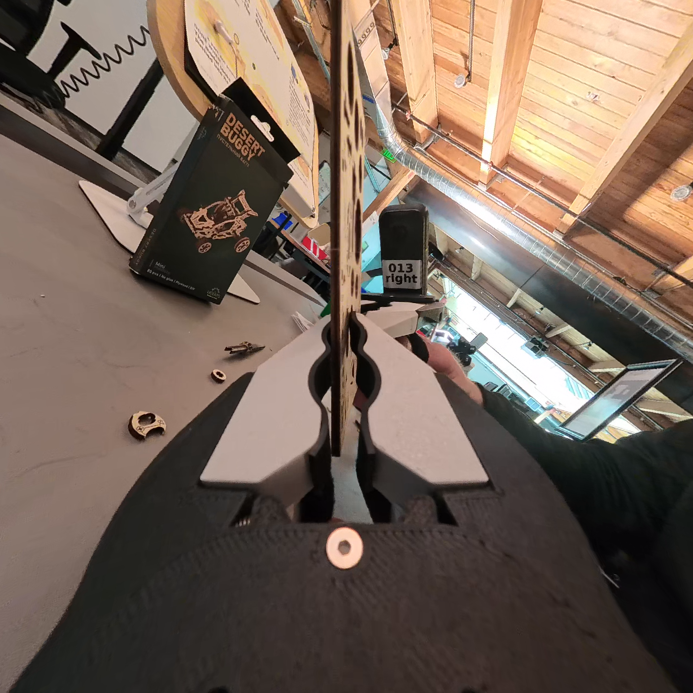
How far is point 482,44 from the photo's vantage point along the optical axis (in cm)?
299.1

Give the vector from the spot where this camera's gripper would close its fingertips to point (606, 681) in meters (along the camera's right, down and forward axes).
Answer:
(0.033, 0.058, -0.115)

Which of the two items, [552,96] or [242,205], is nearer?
[242,205]

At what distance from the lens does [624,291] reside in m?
3.32

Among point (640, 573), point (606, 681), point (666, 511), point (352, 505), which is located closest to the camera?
point (606, 681)

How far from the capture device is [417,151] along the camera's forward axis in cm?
447.5

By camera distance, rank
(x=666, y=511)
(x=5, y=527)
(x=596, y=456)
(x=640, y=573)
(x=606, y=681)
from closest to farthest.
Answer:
(x=606, y=681) < (x=5, y=527) < (x=640, y=573) < (x=666, y=511) < (x=596, y=456)

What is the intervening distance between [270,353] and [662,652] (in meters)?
0.41

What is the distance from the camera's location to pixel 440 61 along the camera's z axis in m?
3.58

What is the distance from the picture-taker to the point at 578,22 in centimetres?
228.6

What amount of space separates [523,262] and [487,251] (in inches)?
21.03

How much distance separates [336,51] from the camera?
0.279 feet

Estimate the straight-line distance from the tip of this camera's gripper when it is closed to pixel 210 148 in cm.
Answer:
23.8

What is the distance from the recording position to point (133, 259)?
0.28 m

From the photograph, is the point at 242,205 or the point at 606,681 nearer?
the point at 606,681

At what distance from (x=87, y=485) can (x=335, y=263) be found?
0.14 metres

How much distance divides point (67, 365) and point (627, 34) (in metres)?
3.75

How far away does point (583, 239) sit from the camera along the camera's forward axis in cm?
380.0

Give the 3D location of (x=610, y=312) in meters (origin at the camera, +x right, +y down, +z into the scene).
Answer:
(3.398, -0.444, 3.742)

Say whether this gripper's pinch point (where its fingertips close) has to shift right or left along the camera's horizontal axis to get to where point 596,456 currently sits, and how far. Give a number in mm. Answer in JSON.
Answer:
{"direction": "right", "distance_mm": 294}

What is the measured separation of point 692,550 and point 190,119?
5.44 meters

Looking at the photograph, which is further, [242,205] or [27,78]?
[27,78]

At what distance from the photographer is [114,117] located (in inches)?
135.15

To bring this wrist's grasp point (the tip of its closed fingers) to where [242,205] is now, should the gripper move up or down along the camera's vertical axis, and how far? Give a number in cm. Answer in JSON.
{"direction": "up", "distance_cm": 13.6}

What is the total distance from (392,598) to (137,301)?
0.29 m

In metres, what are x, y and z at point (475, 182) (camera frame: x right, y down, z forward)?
(1.956, -2.485, 4.395)

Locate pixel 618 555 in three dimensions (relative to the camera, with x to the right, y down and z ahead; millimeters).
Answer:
(286, 219, 305)
